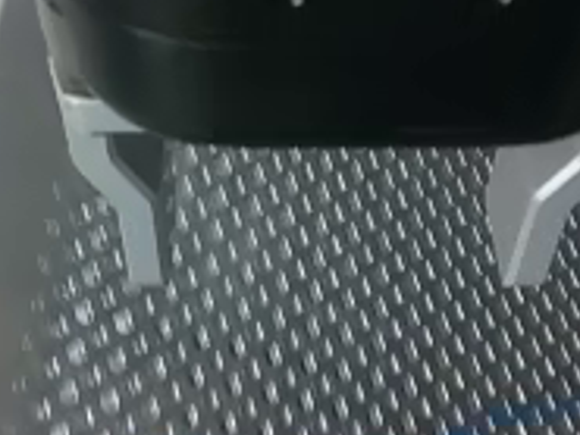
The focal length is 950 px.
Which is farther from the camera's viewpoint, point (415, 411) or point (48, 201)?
point (415, 411)

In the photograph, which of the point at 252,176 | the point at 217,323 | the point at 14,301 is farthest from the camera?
the point at 252,176

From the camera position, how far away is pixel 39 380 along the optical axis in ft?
1.46

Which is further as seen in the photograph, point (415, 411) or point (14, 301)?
point (415, 411)

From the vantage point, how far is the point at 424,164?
0.58 m

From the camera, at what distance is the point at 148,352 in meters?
0.47

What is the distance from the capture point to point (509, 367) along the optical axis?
0.55m

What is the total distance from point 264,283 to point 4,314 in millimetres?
137

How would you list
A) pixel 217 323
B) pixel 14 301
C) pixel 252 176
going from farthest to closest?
1. pixel 252 176
2. pixel 217 323
3. pixel 14 301

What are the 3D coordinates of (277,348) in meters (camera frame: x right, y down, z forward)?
(-0.007, 0.069, 0.500)

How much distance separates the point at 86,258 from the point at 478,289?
0.23 metres

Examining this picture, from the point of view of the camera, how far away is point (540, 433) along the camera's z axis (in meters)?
0.54

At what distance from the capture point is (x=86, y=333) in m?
0.46

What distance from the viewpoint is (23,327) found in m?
0.45

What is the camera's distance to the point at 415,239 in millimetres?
559

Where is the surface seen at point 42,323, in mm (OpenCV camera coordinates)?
(-119, 51, 455)

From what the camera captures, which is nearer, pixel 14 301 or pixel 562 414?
pixel 14 301

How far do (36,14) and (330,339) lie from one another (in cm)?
23.7

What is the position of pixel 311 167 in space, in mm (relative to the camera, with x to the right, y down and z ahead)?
(13, -29, 549)

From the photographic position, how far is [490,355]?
1.807 feet

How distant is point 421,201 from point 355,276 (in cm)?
7.0

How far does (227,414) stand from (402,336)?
11.4cm

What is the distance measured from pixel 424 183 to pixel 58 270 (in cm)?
22.9
